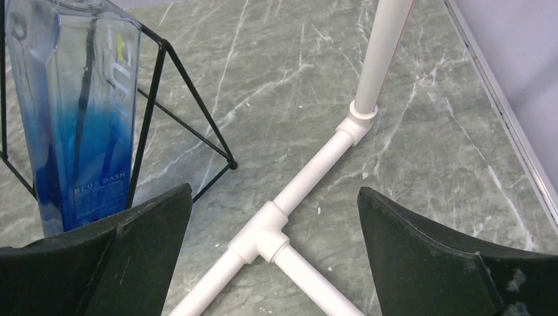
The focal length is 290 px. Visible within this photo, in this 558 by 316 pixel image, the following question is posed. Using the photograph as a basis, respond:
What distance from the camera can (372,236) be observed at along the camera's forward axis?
0.409 feet

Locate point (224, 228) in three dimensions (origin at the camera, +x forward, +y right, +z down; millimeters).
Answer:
(349, -73, 87)

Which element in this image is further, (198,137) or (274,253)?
(198,137)

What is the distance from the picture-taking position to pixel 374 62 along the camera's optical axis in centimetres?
26.8

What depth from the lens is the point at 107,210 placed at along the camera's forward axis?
0.27 metres

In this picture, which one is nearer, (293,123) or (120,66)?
(120,66)

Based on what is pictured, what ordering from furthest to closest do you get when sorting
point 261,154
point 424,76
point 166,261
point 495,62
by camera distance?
point 495,62
point 424,76
point 261,154
point 166,261

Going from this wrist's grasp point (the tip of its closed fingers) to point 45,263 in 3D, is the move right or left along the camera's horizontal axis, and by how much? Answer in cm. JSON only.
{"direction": "left", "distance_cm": 4.4}

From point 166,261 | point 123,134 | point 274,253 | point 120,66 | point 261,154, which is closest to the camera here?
point 166,261

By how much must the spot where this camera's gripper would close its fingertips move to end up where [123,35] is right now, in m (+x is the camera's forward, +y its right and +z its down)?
(0.044, -0.104, -0.102)

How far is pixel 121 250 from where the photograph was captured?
8.5 cm

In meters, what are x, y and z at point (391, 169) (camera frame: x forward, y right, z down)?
(0.365, 0.138, 0.016)

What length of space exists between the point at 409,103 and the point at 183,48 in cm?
37.4

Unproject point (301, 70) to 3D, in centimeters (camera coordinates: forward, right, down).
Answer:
(44.3, 2.7, -13.3)

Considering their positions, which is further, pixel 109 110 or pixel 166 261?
pixel 109 110

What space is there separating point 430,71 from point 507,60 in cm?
12.2

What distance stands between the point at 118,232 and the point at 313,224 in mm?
278

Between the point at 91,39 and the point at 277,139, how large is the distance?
24.8 centimetres

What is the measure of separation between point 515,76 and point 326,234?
0.37 meters

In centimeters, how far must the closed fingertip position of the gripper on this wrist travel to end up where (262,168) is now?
23.0

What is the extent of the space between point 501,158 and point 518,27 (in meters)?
0.20

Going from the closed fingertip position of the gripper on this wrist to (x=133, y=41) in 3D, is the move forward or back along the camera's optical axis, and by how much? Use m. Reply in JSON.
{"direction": "forward", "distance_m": 0.051}

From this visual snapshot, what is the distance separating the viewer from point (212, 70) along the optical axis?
457 mm

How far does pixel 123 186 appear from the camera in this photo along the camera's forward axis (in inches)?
10.49

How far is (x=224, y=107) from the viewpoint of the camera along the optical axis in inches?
16.69

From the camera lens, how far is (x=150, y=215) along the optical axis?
104 mm

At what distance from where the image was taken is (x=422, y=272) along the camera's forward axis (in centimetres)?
8.1
